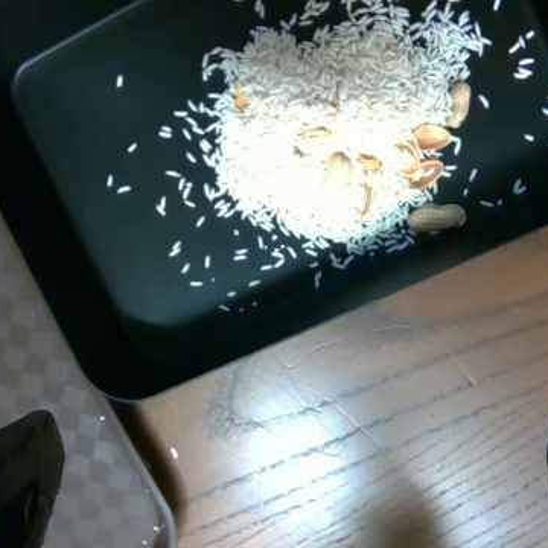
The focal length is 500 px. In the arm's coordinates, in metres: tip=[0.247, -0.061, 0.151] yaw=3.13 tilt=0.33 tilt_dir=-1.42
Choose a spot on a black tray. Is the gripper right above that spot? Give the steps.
Black tray: pixel (128, 309)
Going straight down, the gripper lands at: (313, 315)
Gap right in the picture ≈ -0.099 m
Gap up in the picture ≈ -0.002 m
Picture right, in the arm's axes = (cos(yaw), sin(yaw)) = (cos(3.13), sin(3.13)) = (-1.000, 0.012)
Picture up, in the arm's axes = (-sin(yaw), cos(yaw)) = (-0.012, -1.000)
Move = gap right × picture right + gap up × picture up = -0.099 × (-1.000, 0.012) + (-0.002) × (-0.012, -1.000) = (0.099, 0.001) m
Target = tip + move = (0.247, -0.061) + (0.099, 0.001) = (0.346, -0.060) m
Distance to move = √(0.099² + 0.001²) = 0.099 m
Lined up (within 0.02 m)? 0.099 ≥ 0.02, so no
